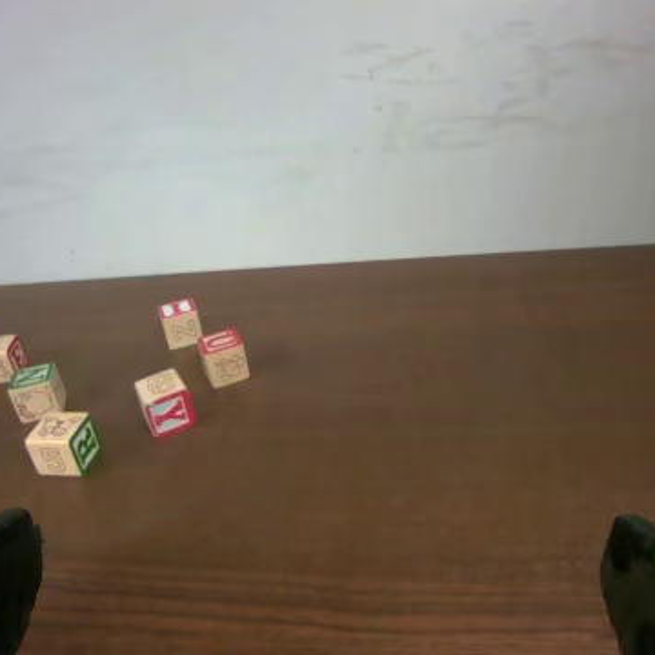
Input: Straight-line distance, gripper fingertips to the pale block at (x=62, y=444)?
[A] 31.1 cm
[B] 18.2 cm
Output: A
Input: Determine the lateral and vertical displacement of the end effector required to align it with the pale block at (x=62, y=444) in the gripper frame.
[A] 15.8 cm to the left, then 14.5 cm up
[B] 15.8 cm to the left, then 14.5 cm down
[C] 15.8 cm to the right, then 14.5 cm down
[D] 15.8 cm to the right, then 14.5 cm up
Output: B
